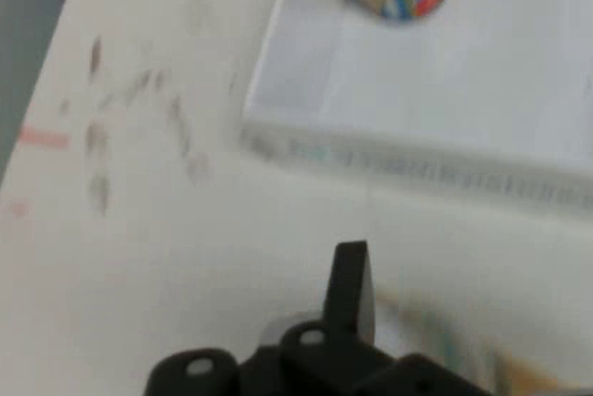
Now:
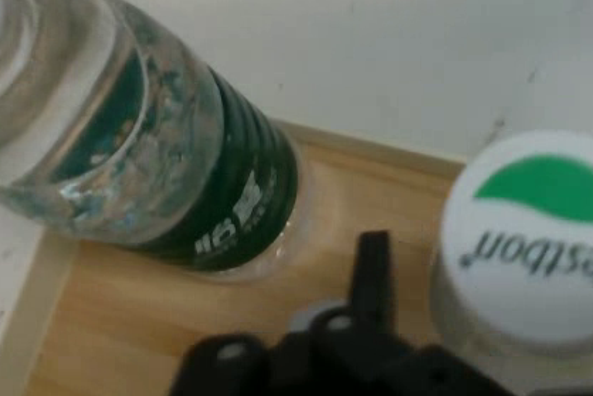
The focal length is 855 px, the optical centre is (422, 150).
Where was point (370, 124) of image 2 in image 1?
[565, 357]
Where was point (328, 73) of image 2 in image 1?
[533, 302]
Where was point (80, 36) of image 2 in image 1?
hidden
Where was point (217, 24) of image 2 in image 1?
[443, 238]
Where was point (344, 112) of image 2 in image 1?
[542, 341]
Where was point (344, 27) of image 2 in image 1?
[551, 265]
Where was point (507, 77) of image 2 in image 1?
out of view
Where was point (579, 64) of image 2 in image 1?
out of view
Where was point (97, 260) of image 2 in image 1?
out of view
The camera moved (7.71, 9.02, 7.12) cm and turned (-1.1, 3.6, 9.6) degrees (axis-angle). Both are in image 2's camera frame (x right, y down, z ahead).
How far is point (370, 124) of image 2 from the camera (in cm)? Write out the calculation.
Match in image 1: (565, 357)
Lens distortion: small
With the camera's turn undone = (565, 357) rotated by (1.1, -3.6, -9.6) degrees = (541, 316)
Disparity in y = 316 - 124 = 192 px
Pixels from centre = 316 - 150 = 166 px
Depth = (focal length * move down - pixels from centre * move ahead) / disparity = (855 * 9.02 - 166 * 7.12) / 192 = (7712.1 - 1181.92) / 192 = 6530.18 / 192 = 34.0 cm
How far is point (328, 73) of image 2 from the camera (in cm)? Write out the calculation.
Match in image 1: (533, 302)
Lens distortion: small
With the camera's turn undone = (533, 302) rotated by (1.1, -3.6, -9.6) degrees = (501, 268)
Disparity in y = 268 - 73 = 195 px
Pixels from centre = 268 - 150 = 118 px
Depth = (focal length * move down - pixels from centre * move ahead) / disparity = (855 * 9.02 - 118 * 7.12) / 195 = (7712.1 - 840.16) / 195 = 6871.94 / 195 = 35.2 cm
